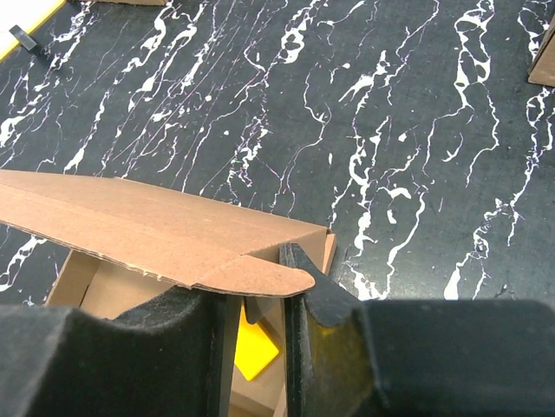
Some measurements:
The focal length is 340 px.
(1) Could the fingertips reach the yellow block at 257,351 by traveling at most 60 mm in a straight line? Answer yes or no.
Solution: no
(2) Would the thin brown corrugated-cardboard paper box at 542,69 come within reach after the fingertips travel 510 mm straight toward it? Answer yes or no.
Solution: yes
